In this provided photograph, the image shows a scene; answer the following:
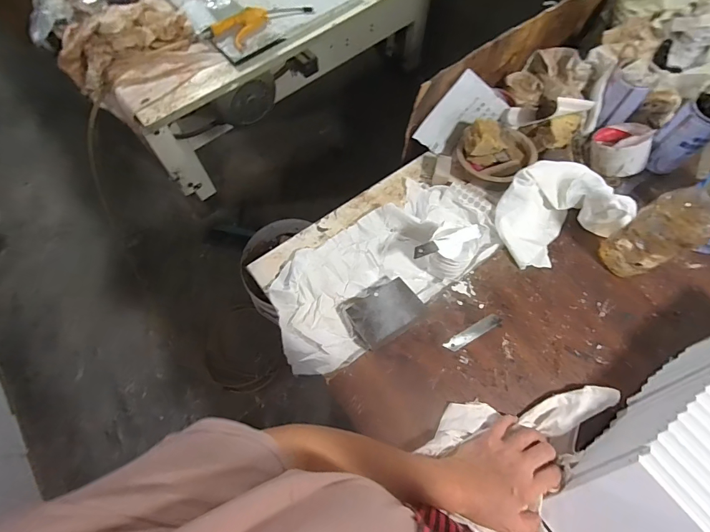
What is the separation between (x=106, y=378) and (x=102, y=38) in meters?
1.426

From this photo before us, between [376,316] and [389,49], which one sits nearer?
[376,316]

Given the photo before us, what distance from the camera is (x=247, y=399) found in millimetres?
1522

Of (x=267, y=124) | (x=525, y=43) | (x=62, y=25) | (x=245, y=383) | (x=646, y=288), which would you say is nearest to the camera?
(x=646, y=288)

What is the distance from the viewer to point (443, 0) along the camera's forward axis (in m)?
1.802

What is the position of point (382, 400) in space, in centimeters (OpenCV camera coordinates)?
(3.8, 18.8, 53.7)

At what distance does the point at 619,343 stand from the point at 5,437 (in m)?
2.281

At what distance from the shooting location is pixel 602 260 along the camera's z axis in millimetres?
613

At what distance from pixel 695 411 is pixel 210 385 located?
1.576 m

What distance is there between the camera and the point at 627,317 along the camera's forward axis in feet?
1.906

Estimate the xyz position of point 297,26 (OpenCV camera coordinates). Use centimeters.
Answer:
(-13.3, -55.6, 88.2)

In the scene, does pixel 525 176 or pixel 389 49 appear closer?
pixel 525 176

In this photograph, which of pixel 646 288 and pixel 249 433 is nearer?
pixel 249 433

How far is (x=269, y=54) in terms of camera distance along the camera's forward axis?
0.856m

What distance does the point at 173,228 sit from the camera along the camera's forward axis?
1976mm

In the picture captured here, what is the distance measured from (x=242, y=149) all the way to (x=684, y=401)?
216.8 centimetres

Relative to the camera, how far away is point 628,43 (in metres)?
0.667

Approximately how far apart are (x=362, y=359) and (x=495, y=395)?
18.9cm

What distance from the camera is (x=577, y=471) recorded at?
0.473 m

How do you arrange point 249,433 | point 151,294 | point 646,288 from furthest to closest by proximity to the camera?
point 151,294
point 646,288
point 249,433

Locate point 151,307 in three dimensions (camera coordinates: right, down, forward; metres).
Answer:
(-0.986, 0.200, 1.818)

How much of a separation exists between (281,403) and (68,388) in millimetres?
1049

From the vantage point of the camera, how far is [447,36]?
1.958 meters
